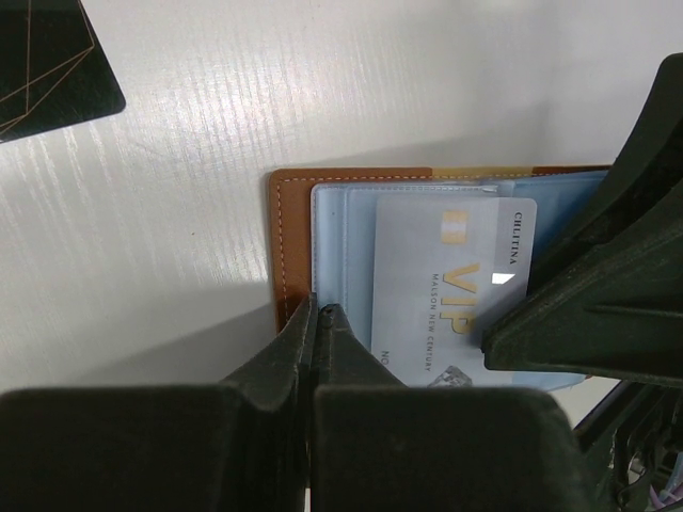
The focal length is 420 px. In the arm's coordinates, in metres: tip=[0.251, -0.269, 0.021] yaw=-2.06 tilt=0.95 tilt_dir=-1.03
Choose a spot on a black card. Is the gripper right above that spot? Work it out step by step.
Black card: at (58, 82)
Going straight down, the gripper lands at: (313, 309)
Offset right in the picture: about -0.075 m
Offset up in the picture: about 0.069 m
Picture right, in the arm's axes = (cos(yaw), sin(yaw)) = (cos(-2.06), sin(-2.06)) = (-0.470, -0.883)
Picture up, in the arm's axes = (-sin(yaw), cos(yaw)) = (0.883, -0.470)
Move = offset right * picture right + offset up * picture up = -0.075 * (-0.470, -0.883) + 0.069 * (0.883, -0.470) = (0.096, 0.034) m
Target = tip + move = (0.251, -0.269) + (0.096, 0.034) = (0.347, -0.235) m
Distance to move = sqrt(0.096^2 + 0.034^2) = 0.102 m
Lined up (within 0.02 m)? 0.102 >= 0.02, so no
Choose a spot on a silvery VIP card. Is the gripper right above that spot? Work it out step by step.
Silvery VIP card: at (451, 256)
Going straight down, the gripper lands at: (313, 309)
Offset right in the picture: about 0.032 m
Offset up in the picture: about 0.021 m
Picture right, in the arm's axes = (cos(yaw), sin(yaw)) = (cos(-2.06), sin(-2.06)) = (-0.470, -0.883)
Picture up, in the arm's axes = (-sin(yaw), cos(yaw)) = (0.883, -0.470)
Move = offset right * picture right + offset up * picture up = 0.032 * (-0.470, -0.883) + 0.021 * (0.883, -0.470) = (0.004, -0.038) m
Target = tip + move = (0.251, -0.269) + (0.004, -0.038) = (0.255, -0.307) m
Distance to move = sqrt(0.004^2 + (-0.038)^2) = 0.038 m
Lined up (within 0.02 m)? 0.038 >= 0.02, so no
